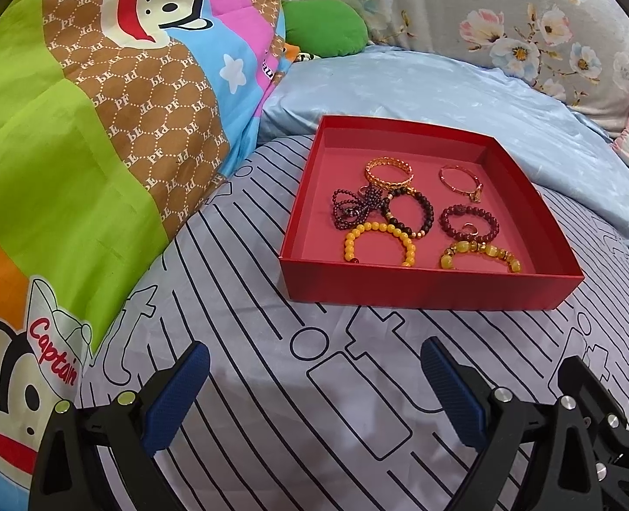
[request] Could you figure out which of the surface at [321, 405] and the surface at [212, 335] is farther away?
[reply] the surface at [212, 335]
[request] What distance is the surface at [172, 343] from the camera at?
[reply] 17.4 centimeters
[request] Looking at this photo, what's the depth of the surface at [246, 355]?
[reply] 16.9 centimeters
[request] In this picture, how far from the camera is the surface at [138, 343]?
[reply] 17.1 centimeters
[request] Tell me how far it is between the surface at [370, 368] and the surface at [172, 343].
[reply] 14.5 centimeters
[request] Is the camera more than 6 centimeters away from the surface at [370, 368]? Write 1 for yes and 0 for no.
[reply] 1
